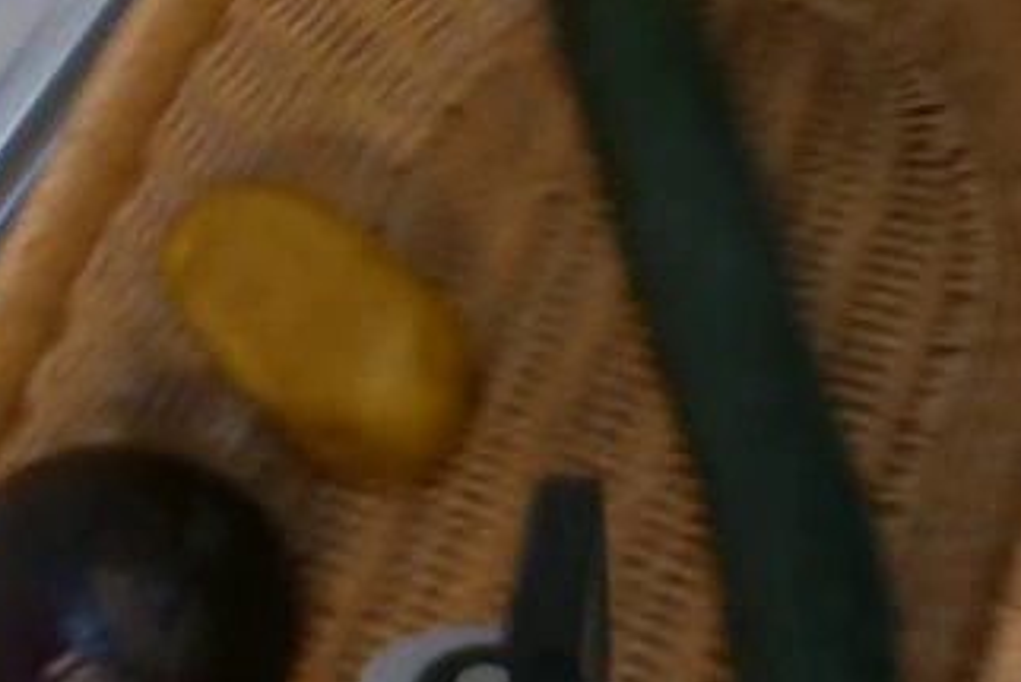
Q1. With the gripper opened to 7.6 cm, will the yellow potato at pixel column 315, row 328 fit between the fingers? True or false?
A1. True

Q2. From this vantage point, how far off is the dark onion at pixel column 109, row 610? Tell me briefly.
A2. Estimated at 42.1 cm.

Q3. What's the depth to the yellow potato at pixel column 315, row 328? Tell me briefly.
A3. 45.5 cm or so.

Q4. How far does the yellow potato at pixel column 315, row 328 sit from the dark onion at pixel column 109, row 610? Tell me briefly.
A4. About 7.8 cm apart.

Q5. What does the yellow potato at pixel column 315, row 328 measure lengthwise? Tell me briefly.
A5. Probably 8.9 cm.

